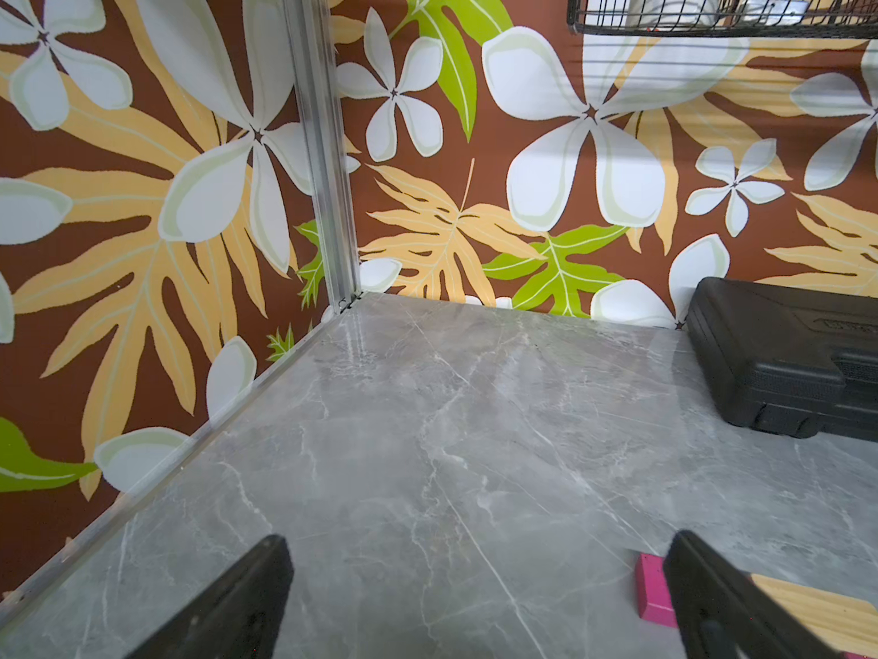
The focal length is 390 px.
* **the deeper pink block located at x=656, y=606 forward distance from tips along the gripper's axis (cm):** 6
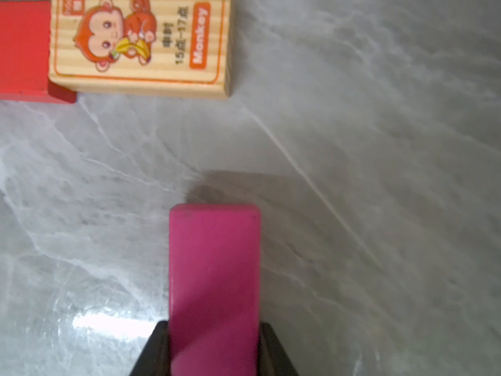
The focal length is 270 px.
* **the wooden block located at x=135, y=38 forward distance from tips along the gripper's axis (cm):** 3
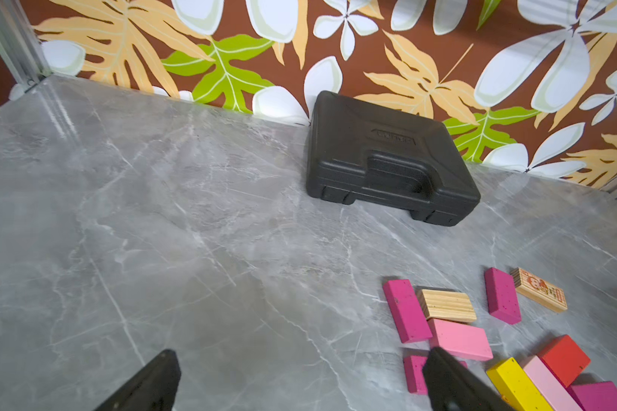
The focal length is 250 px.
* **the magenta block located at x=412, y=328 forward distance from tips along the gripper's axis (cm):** 12
